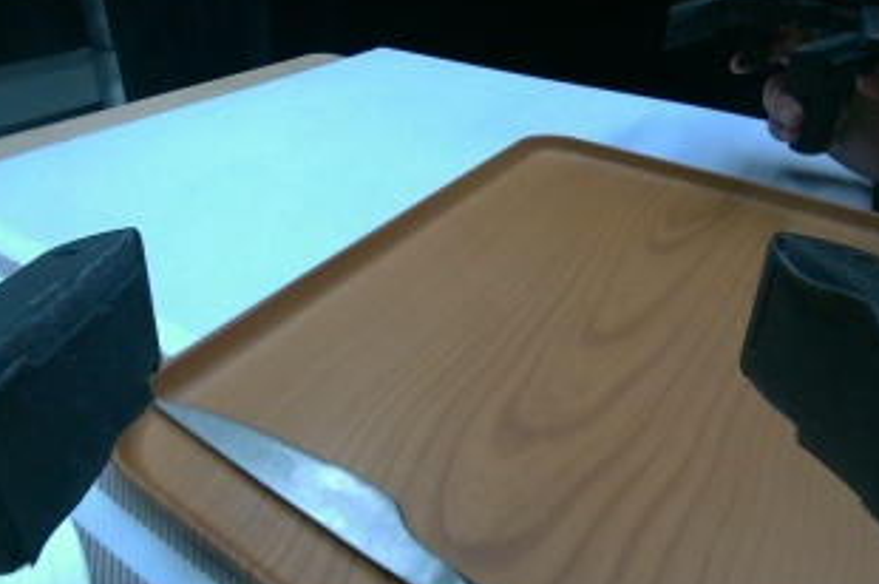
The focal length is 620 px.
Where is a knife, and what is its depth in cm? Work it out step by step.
Position in the image: (330, 497)
Endpoints: (325, 528), (358, 479)
Apparent span = √((358 − 325)² + (528 − 479)²) = 59 px
True span ≈ 1.9 cm
Depth = focal length × true span ÷ apparent span = 620 × 1.9 ÷ 59 = 20.0 cm
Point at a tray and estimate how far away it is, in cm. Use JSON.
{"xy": [596, 307], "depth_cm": 29.4}
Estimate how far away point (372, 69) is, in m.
0.666
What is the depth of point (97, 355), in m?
0.074
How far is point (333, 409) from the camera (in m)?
0.229
